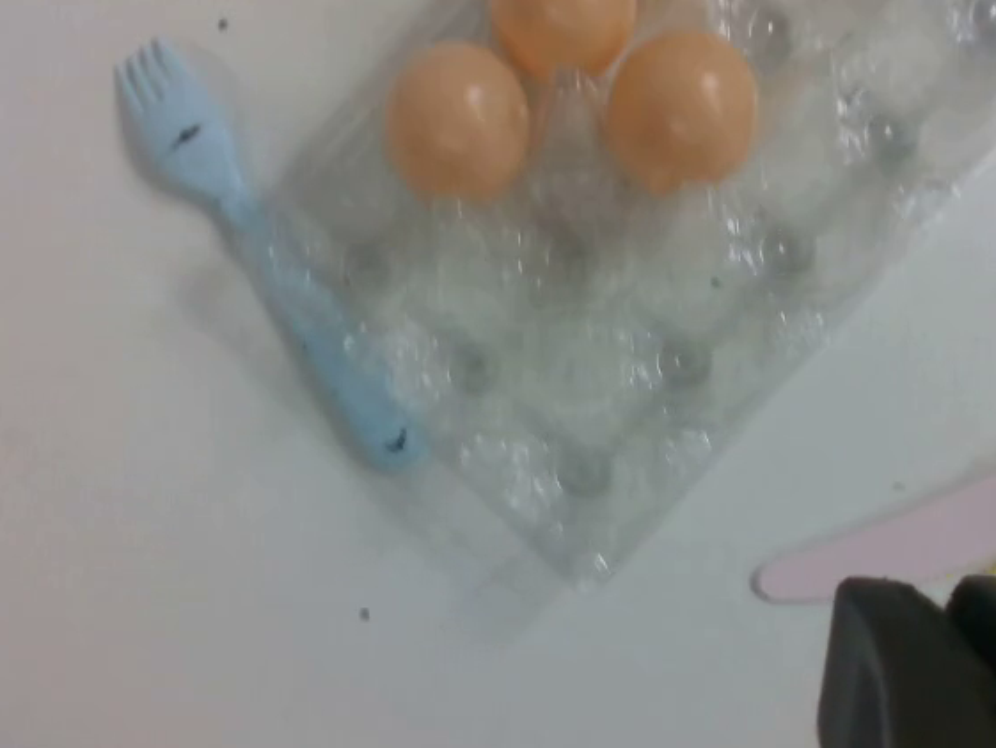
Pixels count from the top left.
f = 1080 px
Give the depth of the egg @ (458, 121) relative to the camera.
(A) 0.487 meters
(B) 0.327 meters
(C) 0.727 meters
(B) 0.327 meters
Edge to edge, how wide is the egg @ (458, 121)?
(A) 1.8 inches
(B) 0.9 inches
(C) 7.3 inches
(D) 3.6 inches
(A) 1.8 inches
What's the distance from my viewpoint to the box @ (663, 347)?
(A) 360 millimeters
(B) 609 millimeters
(A) 360 millimeters
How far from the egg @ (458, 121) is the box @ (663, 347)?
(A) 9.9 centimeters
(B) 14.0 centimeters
(A) 9.9 centimeters
